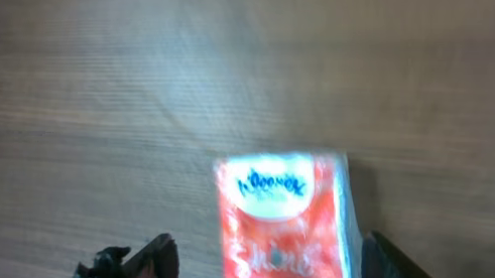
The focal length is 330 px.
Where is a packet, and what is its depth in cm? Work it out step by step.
Pixel: (289, 230)
Edge pixels: (222, 237), (359, 233)
Size in the image = sqrt((359 - 222)^2 + (237 - 233)^2) = 137 px
Actual size: about 5.5 cm
Distance from the camera = focal length * actual size / size in the image = 330 * 5.5 / 137 = 13.2 cm
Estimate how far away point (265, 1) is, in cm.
16.8
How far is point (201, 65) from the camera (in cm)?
17.6
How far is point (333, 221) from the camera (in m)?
0.123
